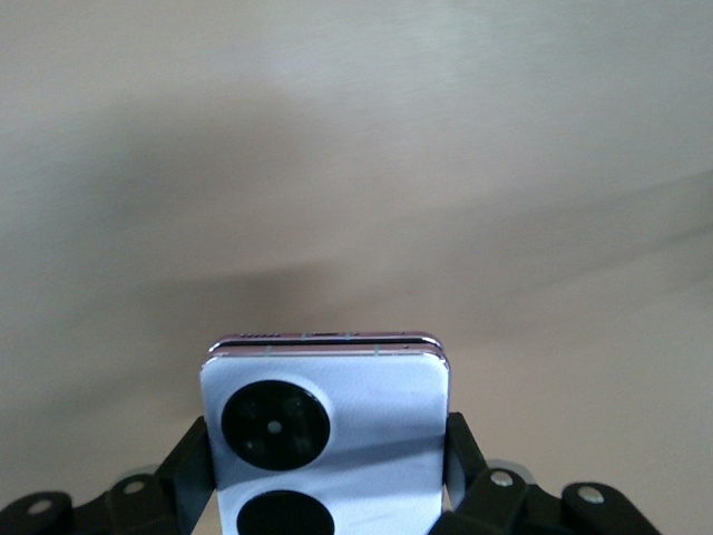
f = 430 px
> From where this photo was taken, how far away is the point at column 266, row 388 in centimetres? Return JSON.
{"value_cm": 12.3}
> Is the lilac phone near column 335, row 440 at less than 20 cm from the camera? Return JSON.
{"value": true}
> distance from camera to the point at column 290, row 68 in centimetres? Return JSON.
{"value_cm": 20.4}
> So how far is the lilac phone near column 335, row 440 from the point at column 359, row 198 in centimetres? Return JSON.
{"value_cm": 13.4}
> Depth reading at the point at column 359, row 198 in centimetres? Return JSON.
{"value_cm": 23.0}
